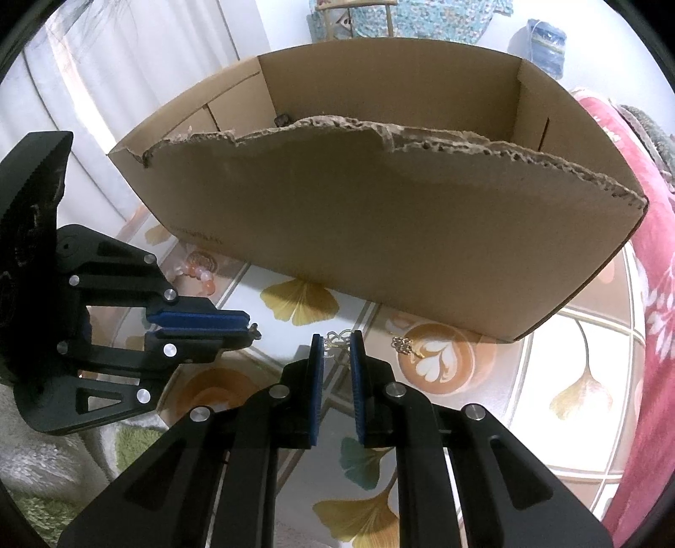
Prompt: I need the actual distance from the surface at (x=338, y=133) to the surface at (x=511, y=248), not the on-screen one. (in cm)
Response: 6

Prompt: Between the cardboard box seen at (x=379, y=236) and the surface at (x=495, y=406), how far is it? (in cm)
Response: 11

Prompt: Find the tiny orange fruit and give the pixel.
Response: No tiny orange fruit in view.

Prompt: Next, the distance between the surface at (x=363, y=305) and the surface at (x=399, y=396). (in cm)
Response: 8

